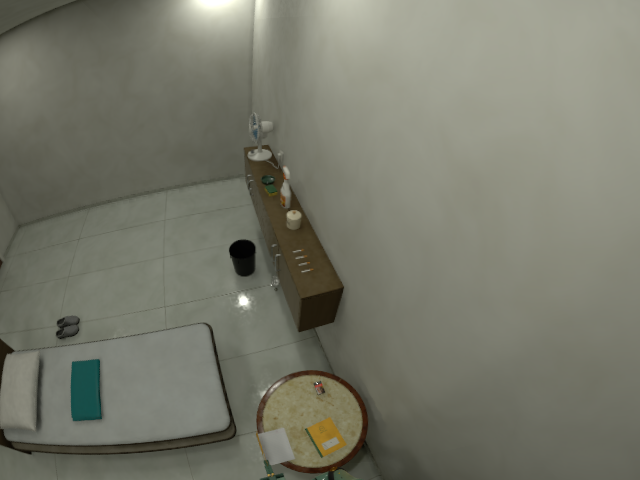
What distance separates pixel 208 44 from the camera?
2355 millimetres

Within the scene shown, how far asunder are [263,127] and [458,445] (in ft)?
7.72

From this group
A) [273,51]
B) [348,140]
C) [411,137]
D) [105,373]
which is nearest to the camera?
[411,137]

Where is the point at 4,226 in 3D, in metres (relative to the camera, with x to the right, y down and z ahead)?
(-4.303, -0.184, 2.149)

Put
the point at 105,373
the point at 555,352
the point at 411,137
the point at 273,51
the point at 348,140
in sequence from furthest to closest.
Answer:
the point at 273,51 → the point at 105,373 → the point at 348,140 → the point at 411,137 → the point at 555,352

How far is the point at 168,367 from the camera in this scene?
4.926ft

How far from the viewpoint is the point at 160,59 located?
2.25 meters

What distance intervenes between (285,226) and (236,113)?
81.81 inches

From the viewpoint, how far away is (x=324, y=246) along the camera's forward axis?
1.64 meters

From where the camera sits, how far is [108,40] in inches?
71.81

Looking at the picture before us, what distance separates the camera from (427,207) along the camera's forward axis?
0.77m

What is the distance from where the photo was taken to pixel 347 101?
105.9 centimetres

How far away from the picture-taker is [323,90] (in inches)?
48.76

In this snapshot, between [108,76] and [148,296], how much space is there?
7.753 ft

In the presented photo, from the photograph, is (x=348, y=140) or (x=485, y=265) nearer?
(x=485, y=265)

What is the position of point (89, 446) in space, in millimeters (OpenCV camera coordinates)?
(-1414, 1267, 1000)

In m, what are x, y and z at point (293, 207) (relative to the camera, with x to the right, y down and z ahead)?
(-0.177, -0.218, 1.895)

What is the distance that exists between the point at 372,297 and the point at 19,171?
432.0cm

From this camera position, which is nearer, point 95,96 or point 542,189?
point 542,189

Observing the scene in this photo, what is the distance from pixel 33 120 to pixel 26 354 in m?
2.61

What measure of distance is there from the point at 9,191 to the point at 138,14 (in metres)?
2.88

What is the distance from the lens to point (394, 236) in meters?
0.96

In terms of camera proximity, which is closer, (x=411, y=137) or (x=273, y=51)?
(x=411, y=137)
